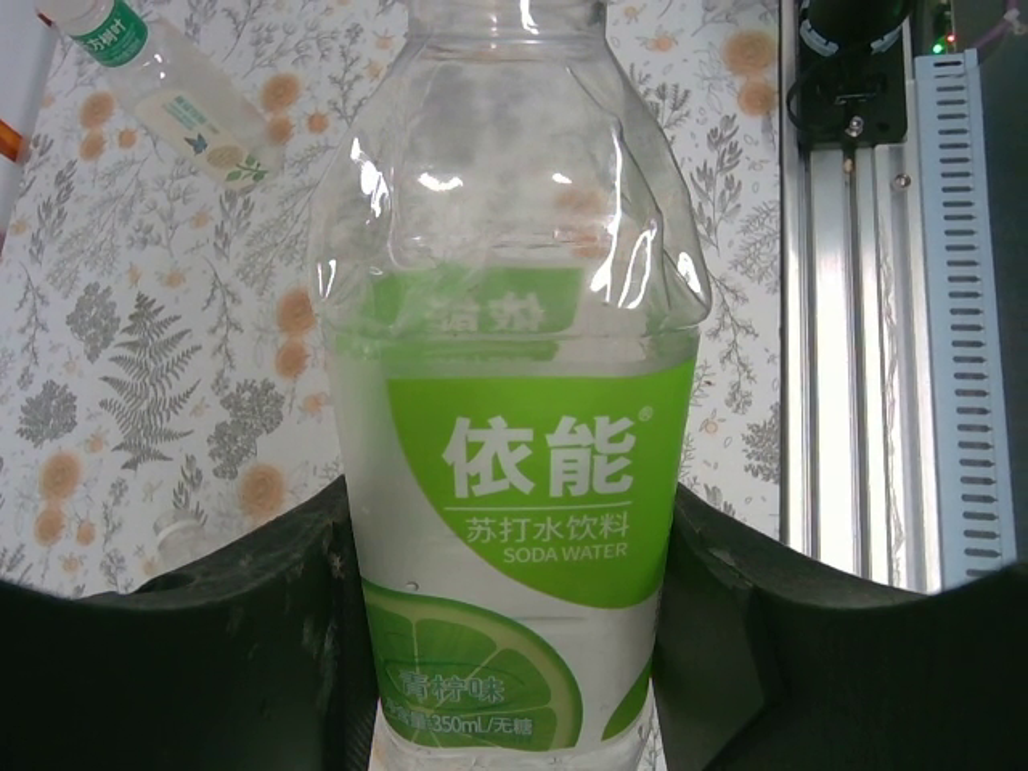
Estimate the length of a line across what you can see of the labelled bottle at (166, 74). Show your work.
Actual size ≈ 6.8 cm
Edges: (132, 111), (195, 45)
Apparent size = √((195 − 132)² + (111 − 45)²) = 91 px
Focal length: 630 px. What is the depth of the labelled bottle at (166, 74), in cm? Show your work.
Distance from the camera = focal length × actual size / apparent size = 630 × 6.8 / 91 = 47.1 cm
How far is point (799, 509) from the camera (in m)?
0.407
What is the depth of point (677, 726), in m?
0.104
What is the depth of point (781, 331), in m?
0.433
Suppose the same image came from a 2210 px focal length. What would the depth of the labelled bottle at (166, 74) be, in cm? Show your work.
Distance from the camera = focal length × actual size / apparent size = 2210 × 6.8 / 91 = 165.1 cm
